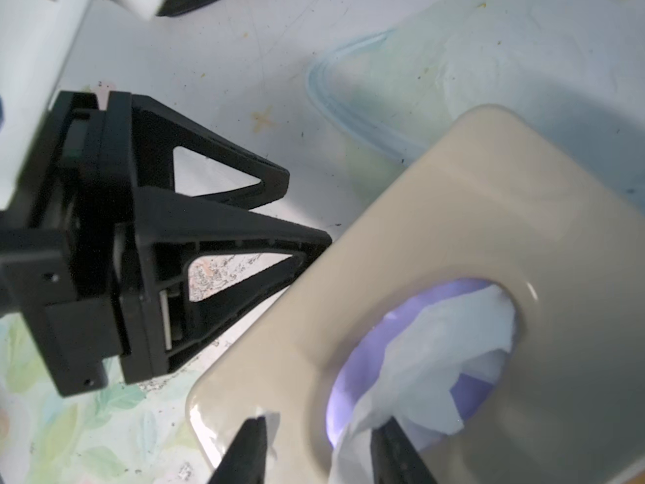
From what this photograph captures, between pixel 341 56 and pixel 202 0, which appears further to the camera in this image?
pixel 202 0

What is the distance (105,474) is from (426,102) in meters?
0.36

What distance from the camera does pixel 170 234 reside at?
0.10 meters

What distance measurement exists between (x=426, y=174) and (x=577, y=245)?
0.05 metres

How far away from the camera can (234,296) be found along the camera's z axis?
135 mm

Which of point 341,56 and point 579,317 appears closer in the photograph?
point 579,317

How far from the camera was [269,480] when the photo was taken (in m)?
0.11

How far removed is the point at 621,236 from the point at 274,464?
0.13 metres

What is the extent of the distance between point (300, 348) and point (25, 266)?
3.35 inches

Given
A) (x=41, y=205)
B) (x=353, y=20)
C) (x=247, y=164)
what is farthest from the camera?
(x=353, y=20)

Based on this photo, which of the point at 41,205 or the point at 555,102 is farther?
the point at 555,102

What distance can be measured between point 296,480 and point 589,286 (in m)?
0.11

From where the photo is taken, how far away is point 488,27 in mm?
237

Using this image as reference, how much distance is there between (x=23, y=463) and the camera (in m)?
0.28

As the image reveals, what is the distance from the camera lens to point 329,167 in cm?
24.9

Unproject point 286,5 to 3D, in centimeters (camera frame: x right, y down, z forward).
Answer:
(-3.2, -19.3, 28.8)

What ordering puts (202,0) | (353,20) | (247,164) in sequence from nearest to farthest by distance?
(247,164) → (353,20) → (202,0)

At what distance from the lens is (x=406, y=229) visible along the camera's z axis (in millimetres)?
123

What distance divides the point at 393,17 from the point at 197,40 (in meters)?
0.18

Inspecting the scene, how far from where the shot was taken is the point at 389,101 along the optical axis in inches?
9.69

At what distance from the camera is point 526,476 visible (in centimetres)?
10.6

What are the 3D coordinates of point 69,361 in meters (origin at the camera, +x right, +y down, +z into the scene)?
(-0.082, 0.036, 0.104)

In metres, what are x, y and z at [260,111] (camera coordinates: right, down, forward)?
(-0.053, -0.102, 0.275)
